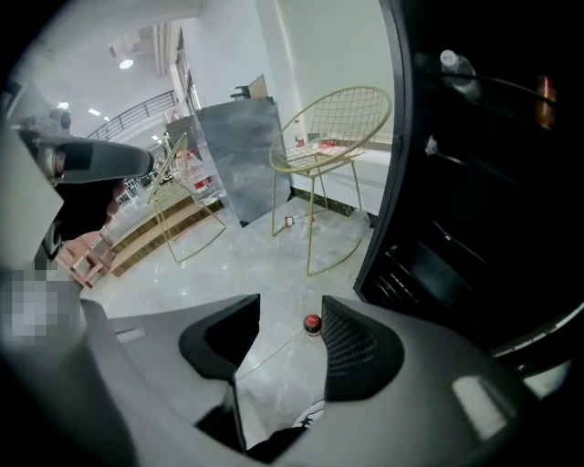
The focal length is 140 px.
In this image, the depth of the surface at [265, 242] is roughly 85 centimeters.
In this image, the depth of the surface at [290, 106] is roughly 83 centimeters.
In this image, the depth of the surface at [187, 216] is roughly 118 centimeters.
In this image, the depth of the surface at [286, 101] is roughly 80 centimeters.
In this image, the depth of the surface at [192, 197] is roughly 140 centimeters.
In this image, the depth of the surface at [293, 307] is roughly 52 centimeters.
